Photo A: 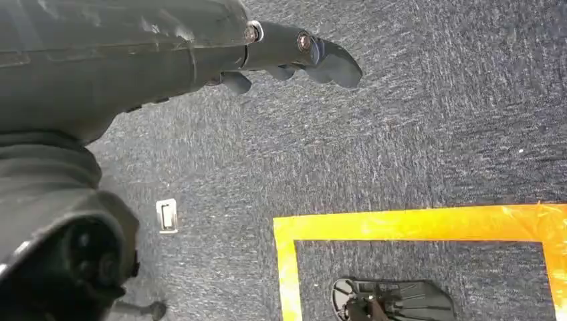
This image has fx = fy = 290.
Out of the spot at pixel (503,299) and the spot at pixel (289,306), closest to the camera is the spot at pixel (503,299).
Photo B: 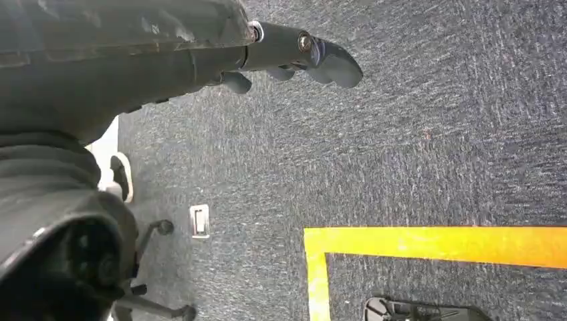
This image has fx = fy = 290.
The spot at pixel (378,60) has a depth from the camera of 63.4cm.
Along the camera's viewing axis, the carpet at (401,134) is 59.0cm out.
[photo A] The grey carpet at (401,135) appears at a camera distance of 58.1cm.
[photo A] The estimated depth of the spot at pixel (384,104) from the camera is 60.3cm.
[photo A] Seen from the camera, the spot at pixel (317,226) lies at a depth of 69.3cm.
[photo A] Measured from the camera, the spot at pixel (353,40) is 64.4cm away.
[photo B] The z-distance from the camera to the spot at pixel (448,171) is 52.9cm.
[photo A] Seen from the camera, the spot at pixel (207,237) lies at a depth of 92.6cm.
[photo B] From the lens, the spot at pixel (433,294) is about 53.4cm away.
